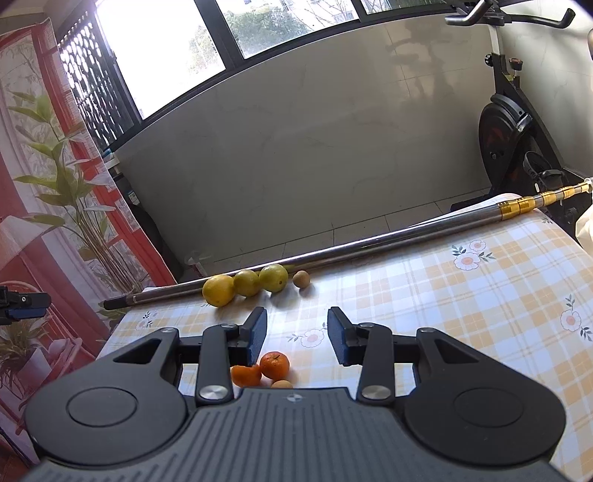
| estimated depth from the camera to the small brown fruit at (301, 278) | 0.429 meters |
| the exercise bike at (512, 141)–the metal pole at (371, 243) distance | 0.838 meters |
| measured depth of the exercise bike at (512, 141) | 0.733 meters |
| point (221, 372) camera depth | 0.066 meters |
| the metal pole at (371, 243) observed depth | 0.431 meters |
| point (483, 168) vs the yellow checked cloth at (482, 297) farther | Point (483, 168) |
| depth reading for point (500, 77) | 0.670 meters |
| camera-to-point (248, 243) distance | 1.691 meters |
